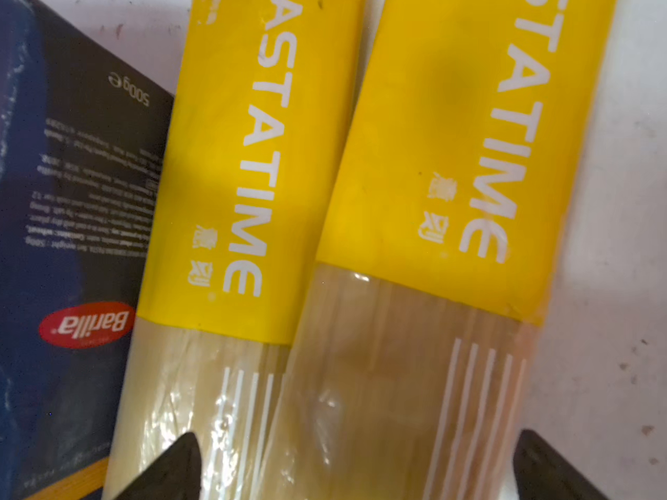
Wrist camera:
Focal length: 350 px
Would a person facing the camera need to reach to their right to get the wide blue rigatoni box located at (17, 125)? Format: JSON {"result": "yes"}
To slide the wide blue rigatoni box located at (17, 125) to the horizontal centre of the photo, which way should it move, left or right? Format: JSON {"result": "right"}
